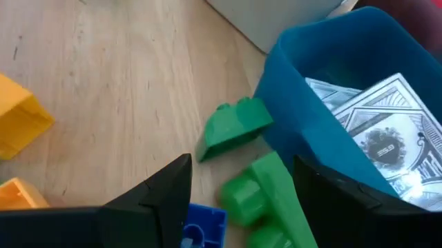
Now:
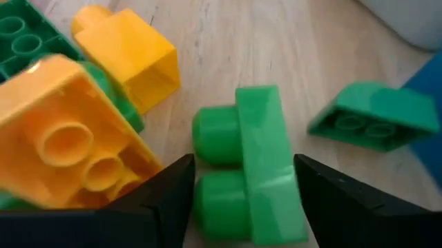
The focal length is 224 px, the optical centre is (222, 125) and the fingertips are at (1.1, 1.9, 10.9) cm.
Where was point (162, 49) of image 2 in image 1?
[21, 96]
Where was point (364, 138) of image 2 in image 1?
[232, 145]
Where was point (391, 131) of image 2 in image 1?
[244, 137]
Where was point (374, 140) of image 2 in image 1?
[240, 144]
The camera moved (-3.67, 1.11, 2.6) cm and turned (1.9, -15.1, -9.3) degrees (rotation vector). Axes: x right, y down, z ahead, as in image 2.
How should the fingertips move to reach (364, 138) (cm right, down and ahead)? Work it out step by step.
Same point in image 1: (232, 145)
Lens distortion: small
With the camera's turn undone = (232, 145) rotated by (-1.9, 15.1, 9.3) degrees = (289, 160)
Disparity in x = 289 - 364 = -75 px
Pixels from centre = 289 - 222 = 67 px
Depth = (focal length * move right - pixels from centre * move ahead) / disparity = (224 * (-3.67) - 67 * 2.6) / (-75) = (-822.08 - 174.2) / (-75) = -996.28 / (-75) = 13.3 cm
Right of the camera = (x - centre x) * depth / focal length = (364 - 222) * 13.3 / 224 = 8.4 cm
Down from the camera = (y - centre y) * depth / focal length = (138 - 125) * 13.3 / 224 = 0.8 cm
Offset = (right, down, depth) - fingertips = (8.4, 0.8, 13.3) - (1.1, 1.9, 10.9) = (7.3, -1.1, 2.4) cm
Between the fingers? no
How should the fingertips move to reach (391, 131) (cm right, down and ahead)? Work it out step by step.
Same point in image 1: (244, 137)
Lens distortion: small
With the camera's turn undone = (244, 137) rotated by (-1.9, 15.1, 9.3) degrees = (303, 154)
Disparity in x = 303 - 391 = -88 px
Pixels from centre = 303 - 222 = 81 px
Depth = (focal length * move right - pixels from centre * move ahead) / disparity = (224 * (-3.67) - 81 * 2.6) / (-88) = (-822.08 - 210.6) / (-88) = -1032.68 / (-88) = 11.7 cm
Right of the camera = (x - centre x) * depth / focal length = (391 - 222) * 11.7 / 224 = 8.8 cm
Down from the camera = (y - centre y) * depth / focal length = (131 - 125) * 11.7 / 224 = 0.3 cm
Offset = (right, down, depth) - fingertips = (8.8, 0.3, 11.7) - (1.1, 1.9, 10.9) = (7.7, -1.6, 0.8) cm
Between the fingers? no
